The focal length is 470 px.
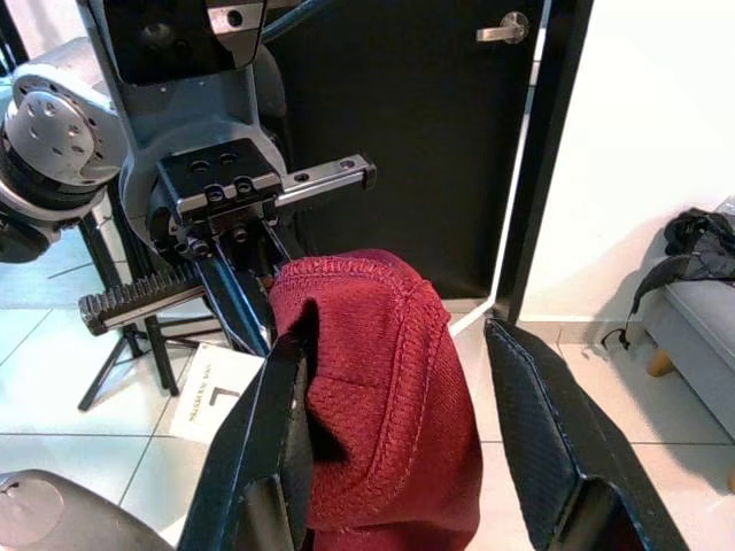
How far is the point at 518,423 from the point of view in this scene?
84 mm

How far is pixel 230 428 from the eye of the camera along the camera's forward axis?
77mm

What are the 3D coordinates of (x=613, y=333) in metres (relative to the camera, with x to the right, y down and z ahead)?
(0.623, 0.163, 1.163)

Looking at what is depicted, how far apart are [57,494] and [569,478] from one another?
0.422m

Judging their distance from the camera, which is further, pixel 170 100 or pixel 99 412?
pixel 99 412

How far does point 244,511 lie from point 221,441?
0.56 inches

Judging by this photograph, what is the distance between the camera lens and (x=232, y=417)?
79mm

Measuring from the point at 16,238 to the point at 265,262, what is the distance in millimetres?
217

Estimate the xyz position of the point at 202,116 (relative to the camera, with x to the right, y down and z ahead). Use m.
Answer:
(-0.062, -0.058, 0.175)

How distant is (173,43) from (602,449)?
0.522ft

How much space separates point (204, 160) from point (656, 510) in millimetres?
163

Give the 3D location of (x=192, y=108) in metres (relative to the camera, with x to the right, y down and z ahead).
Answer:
(-0.065, -0.060, 0.172)

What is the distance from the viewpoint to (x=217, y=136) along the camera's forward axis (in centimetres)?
17.8

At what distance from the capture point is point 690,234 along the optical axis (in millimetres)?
990

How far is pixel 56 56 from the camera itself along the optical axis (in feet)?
0.740

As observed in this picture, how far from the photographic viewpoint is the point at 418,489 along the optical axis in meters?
0.097

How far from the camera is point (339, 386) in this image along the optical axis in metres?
0.086

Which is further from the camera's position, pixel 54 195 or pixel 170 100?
pixel 54 195

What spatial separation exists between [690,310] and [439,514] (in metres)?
1.051

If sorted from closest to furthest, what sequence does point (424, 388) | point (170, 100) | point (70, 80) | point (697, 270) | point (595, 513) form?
point (595, 513) < point (424, 388) < point (170, 100) < point (70, 80) < point (697, 270)

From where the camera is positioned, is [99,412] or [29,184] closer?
[29,184]

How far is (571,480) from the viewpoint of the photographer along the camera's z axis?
0.220ft

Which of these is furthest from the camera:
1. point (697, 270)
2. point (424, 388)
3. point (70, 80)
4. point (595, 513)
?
point (697, 270)
